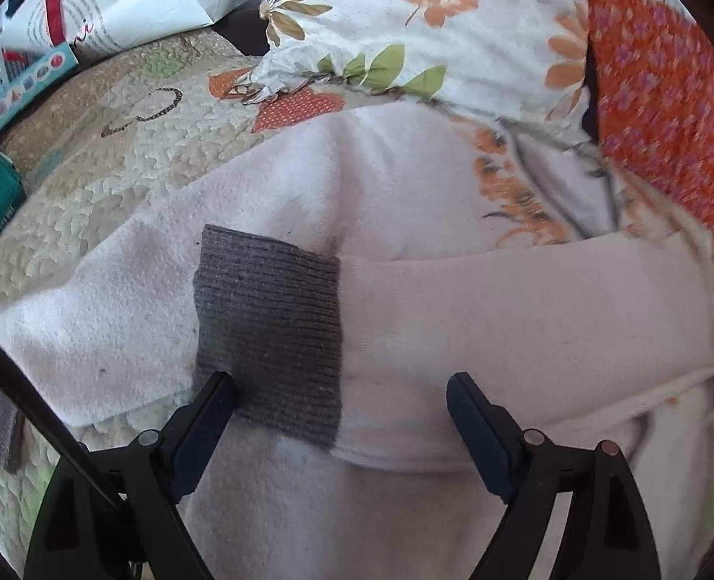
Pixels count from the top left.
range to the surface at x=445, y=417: 0.122 metres
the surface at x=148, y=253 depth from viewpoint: 0.132 metres
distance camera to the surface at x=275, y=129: 0.223 metres
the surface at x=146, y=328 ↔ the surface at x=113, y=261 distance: 0.043 metres
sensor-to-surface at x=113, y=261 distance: 0.121 metres
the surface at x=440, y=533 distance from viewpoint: 0.091 metres
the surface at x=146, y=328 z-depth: 0.128 metres
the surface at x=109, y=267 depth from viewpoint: 0.121 metres
